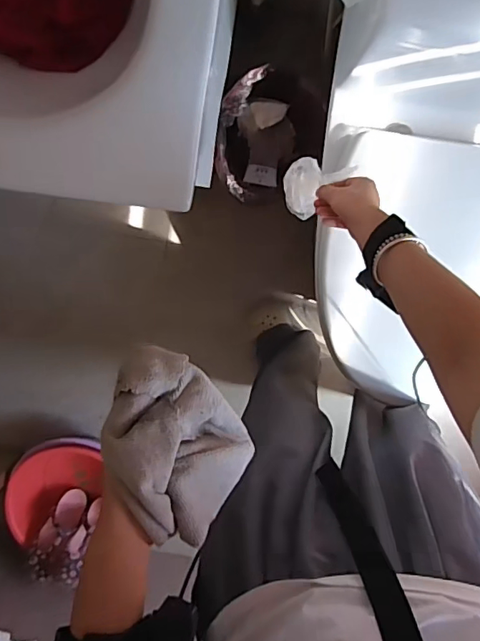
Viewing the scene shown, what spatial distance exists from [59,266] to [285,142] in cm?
86.9

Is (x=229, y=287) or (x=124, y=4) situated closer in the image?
(x=124, y=4)

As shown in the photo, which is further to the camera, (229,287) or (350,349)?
(229,287)

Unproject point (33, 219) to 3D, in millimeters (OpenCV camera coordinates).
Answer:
(-641, -317, 1518)

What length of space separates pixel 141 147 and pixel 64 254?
1.23 m

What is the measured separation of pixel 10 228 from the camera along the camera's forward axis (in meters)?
1.50

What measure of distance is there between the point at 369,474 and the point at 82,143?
53.5 centimetres

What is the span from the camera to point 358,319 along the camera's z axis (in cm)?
87.3

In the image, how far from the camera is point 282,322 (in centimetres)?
127.6

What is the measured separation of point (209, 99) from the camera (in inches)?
35.91

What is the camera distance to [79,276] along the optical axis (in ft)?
5.35

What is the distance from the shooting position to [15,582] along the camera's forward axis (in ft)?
4.29

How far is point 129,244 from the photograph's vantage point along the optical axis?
131.4cm

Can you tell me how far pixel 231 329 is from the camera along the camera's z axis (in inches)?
54.55

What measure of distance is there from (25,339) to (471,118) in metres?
1.44

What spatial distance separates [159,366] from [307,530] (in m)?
0.29

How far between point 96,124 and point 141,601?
42.5 cm

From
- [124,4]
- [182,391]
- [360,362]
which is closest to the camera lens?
[182,391]

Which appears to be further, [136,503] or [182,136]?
[182,136]

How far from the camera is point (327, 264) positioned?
856 mm

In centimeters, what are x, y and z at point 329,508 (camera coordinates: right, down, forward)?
(10.7, 22.4, 62.2)

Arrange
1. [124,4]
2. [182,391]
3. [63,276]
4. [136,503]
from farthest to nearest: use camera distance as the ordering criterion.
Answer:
1. [63,276]
2. [124,4]
3. [182,391]
4. [136,503]

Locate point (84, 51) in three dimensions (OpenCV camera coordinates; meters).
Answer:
(-0.178, -0.308, 0.548)
